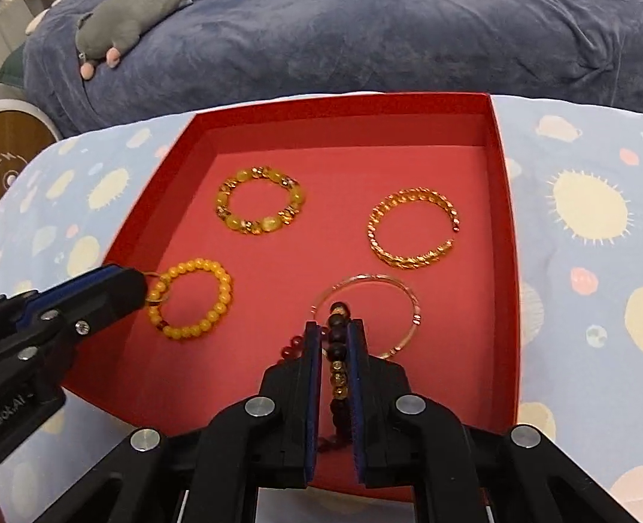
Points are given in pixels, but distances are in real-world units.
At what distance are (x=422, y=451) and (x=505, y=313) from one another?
11.6cm

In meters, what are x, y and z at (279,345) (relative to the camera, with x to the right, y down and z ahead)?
(-0.024, 0.048, 0.207)

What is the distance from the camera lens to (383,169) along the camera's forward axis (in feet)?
0.864

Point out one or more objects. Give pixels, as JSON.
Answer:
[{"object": "red tray", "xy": [506, 258]}, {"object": "thin bangle", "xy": [374, 314]}, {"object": "dark bead bracelet", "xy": [338, 355]}]

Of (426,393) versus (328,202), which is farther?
(328,202)

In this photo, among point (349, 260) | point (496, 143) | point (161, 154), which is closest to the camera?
point (496, 143)

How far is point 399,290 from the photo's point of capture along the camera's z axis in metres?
0.208

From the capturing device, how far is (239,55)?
0.711 meters

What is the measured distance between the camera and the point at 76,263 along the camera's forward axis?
0.300 m

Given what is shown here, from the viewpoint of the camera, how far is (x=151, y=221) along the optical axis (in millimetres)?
255

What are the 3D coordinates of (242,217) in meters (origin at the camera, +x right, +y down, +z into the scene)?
(-0.059, -0.032, 0.272)

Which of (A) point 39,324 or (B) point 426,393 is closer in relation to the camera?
(A) point 39,324

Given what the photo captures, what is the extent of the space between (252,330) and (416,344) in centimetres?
9.5

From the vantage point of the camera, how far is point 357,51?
25.33 inches

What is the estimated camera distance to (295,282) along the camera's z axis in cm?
22.9

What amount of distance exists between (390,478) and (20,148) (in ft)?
4.251

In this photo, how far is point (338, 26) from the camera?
0.630 meters

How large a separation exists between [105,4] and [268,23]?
0.598m
